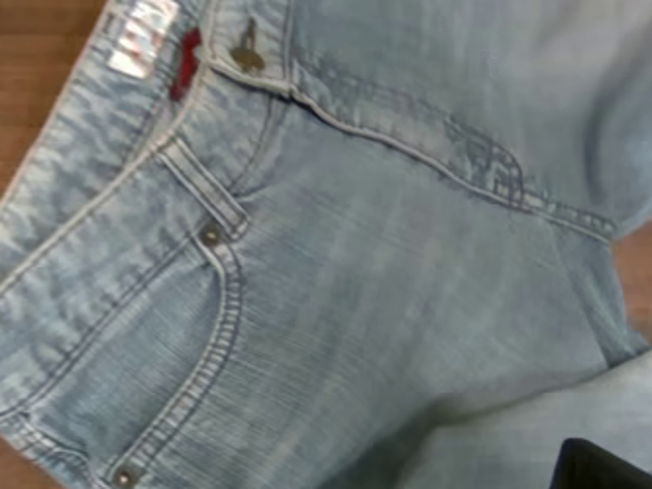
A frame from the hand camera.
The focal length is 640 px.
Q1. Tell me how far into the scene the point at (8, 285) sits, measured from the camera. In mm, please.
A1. That's 226 millimeters.

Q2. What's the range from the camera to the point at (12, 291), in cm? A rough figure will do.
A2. The point at (12, 291) sits about 22 centimeters away.

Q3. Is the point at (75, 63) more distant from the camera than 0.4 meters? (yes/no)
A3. no

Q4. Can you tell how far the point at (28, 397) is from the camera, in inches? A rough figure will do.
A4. Somewhere near 9 inches.

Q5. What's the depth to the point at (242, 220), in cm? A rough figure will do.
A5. Estimated at 29 centimeters.

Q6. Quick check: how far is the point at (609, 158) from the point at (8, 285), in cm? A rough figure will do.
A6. About 33 centimeters.

